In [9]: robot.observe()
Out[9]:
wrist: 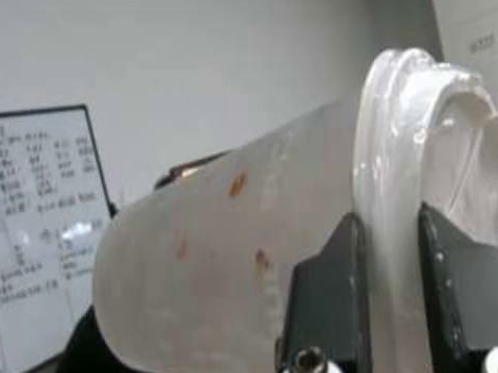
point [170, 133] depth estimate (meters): 3.5
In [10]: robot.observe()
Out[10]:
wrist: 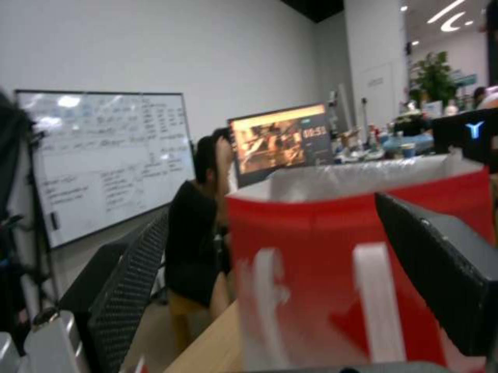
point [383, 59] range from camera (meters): 5.2
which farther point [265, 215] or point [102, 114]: point [102, 114]
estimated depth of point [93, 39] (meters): 2.3
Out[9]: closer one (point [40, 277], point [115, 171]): point [40, 277]
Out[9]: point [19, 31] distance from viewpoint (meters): 2.9
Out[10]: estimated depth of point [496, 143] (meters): 1.2
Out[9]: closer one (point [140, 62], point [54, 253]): point [54, 253]
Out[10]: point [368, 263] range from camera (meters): 0.2
